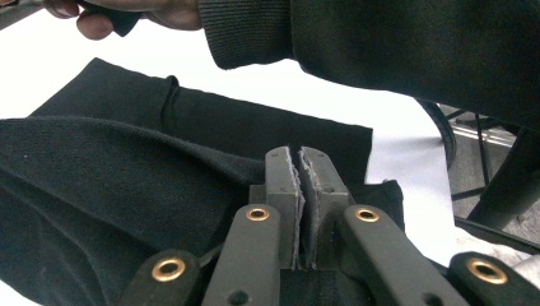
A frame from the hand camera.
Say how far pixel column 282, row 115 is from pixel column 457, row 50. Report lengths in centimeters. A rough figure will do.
17
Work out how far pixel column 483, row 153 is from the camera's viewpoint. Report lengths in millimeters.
1147
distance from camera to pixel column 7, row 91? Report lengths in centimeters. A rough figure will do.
29
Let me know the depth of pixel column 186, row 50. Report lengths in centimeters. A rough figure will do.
35
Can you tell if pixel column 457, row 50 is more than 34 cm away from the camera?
no
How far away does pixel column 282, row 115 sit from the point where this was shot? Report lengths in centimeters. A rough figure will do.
28
